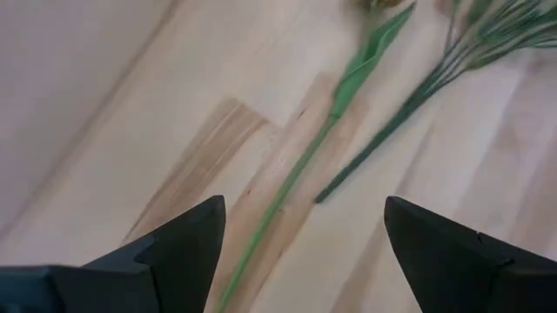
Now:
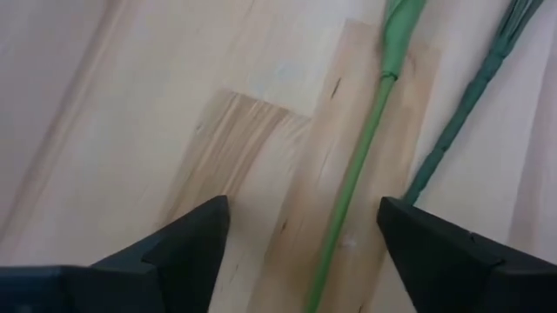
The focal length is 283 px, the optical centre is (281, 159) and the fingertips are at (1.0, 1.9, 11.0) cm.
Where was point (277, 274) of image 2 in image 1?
[235, 221]
